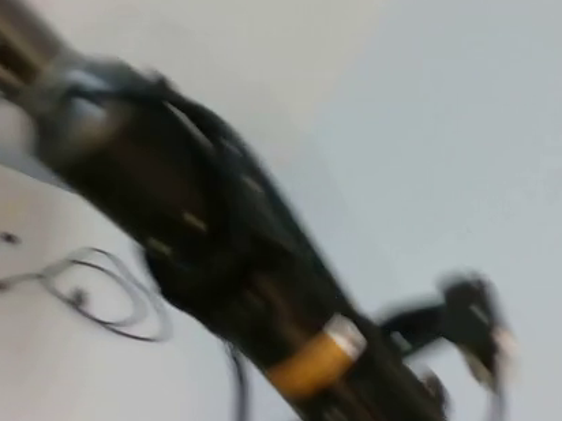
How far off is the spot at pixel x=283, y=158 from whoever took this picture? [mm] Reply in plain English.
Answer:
In this image, the depth of the spot at pixel x=283, y=158 is roughly 1014mm.
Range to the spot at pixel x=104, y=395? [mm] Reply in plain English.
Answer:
By my estimate, the spot at pixel x=104, y=395 is 869mm from the camera.
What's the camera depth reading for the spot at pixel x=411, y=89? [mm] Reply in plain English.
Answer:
The spot at pixel x=411, y=89 appears at a camera distance of 927mm.
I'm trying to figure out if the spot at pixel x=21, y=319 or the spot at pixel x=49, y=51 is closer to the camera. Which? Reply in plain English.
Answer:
Comparing how far the spot at pixel x=21, y=319 and the spot at pixel x=49, y=51 are from the camera, the nearer is the spot at pixel x=49, y=51.
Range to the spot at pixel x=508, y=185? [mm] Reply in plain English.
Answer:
Measured from the camera, the spot at pixel x=508, y=185 is 870mm away.
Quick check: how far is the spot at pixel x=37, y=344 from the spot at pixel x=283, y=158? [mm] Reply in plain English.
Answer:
The spot at pixel x=37, y=344 and the spot at pixel x=283, y=158 are 357mm apart.
